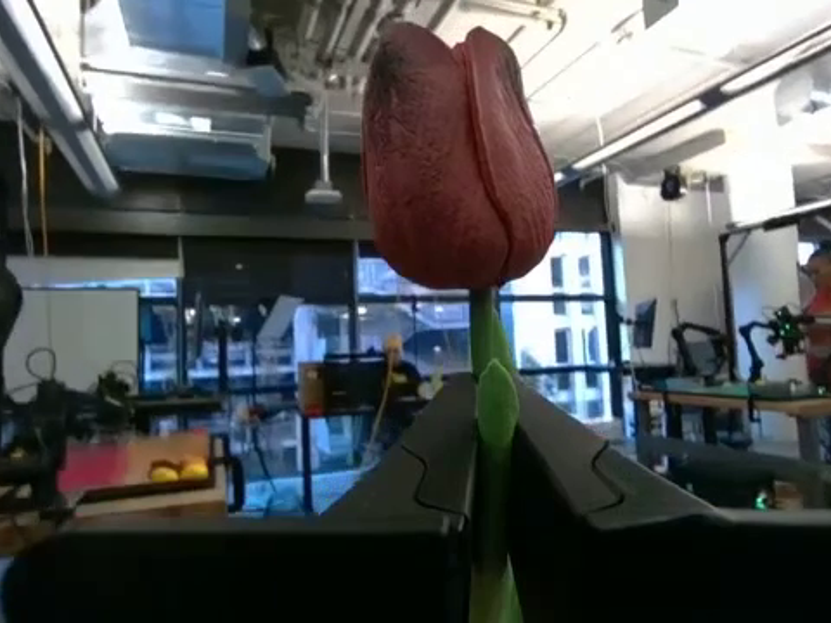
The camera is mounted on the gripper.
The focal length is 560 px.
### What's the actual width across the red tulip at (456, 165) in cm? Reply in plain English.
Maybe 3.4 centimeters.

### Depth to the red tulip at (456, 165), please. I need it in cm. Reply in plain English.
Estimated at 9.6 centimeters.

